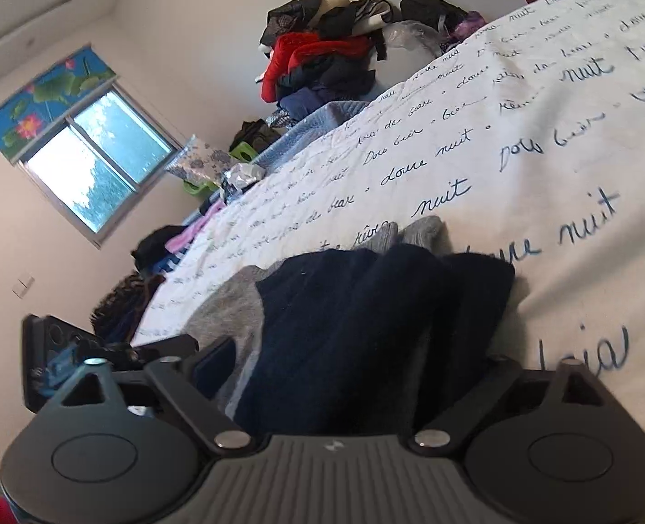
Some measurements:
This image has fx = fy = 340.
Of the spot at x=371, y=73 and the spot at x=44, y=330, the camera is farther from the spot at x=371, y=73.
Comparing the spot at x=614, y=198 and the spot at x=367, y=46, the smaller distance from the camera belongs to the spot at x=614, y=198.
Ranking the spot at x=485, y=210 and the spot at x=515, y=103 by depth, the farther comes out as the spot at x=515, y=103.
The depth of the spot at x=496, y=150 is 7.5 in.
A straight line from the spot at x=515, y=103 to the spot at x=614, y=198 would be 5.3 in long.
